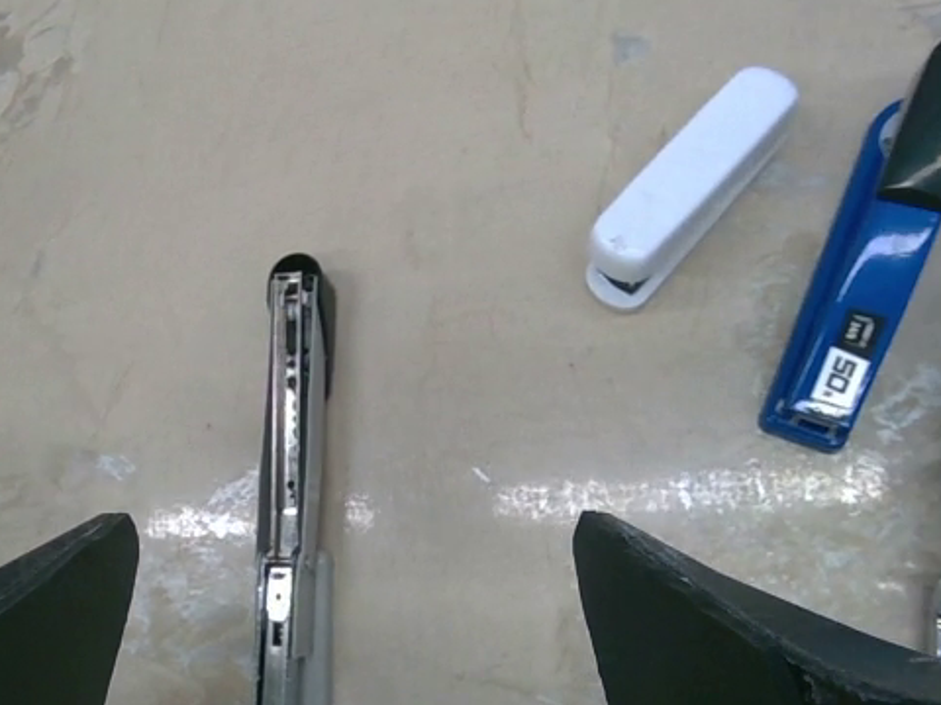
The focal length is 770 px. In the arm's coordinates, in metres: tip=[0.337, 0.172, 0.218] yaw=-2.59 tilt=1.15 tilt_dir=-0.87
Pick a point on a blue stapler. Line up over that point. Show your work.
Blue stapler: pixel (906, 183)
Where the gripper would land: (506, 589)
Offset right in the picture ≈ 0.154 m
Offset up in the picture ≈ 0.132 m
Picture right, in the arm's axes = (cos(yaw), sin(yaw)) = (cos(-2.59), sin(-2.59)) = (-0.852, -0.524)
Picture up, in the arm's axes = (-sin(yaw), cos(yaw)) = (0.524, -0.852)
Move = offset right * picture right + offset up * picture up = 0.154 * (-0.852, -0.524) + 0.132 * (0.524, -0.852) = (-0.062, -0.193) m
Goal = tip + move = (0.337, 0.172) + (-0.062, -0.193) = (0.275, -0.021) m
Distance to move = sqrt((-0.062)^2 + (-0.193)^2) = 0.203 m
Lined up to begin with (within 0.02 m)? 0.203 >= 0.02, so no
